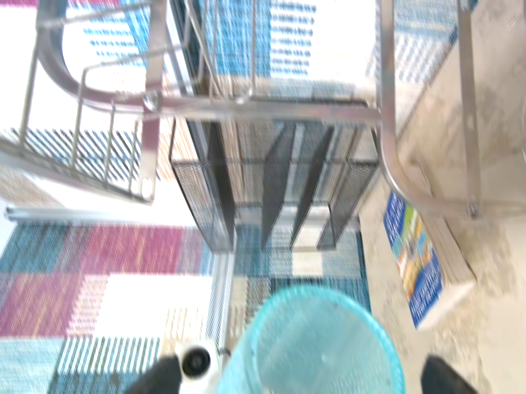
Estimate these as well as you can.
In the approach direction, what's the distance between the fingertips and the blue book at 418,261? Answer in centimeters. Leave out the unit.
26.3
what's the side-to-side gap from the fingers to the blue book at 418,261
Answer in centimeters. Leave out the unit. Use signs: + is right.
+17.2
